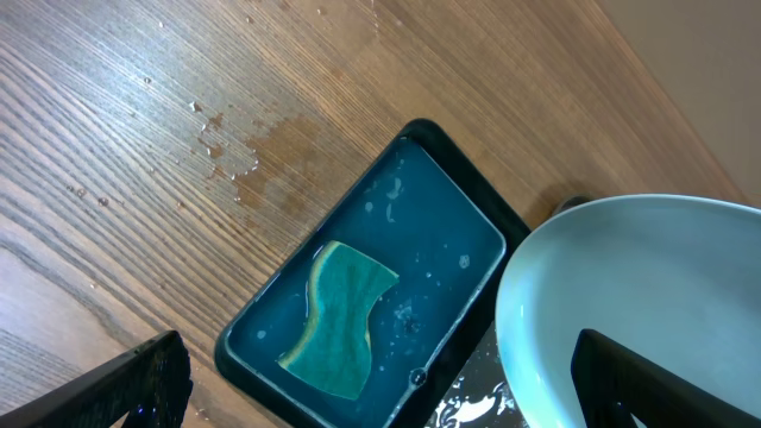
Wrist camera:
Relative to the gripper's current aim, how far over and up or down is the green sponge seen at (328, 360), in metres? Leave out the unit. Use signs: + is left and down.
(+0.046, +0.192)

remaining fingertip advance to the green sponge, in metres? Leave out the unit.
0.177

